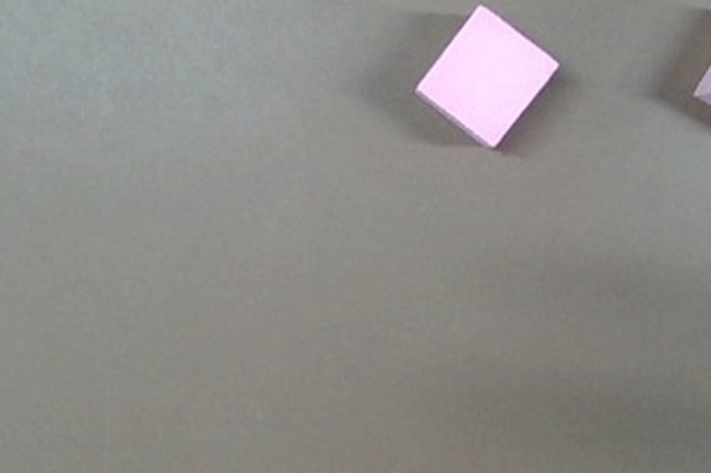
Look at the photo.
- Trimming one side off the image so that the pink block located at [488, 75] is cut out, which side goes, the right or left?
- Right
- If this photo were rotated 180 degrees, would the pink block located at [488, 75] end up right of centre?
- No
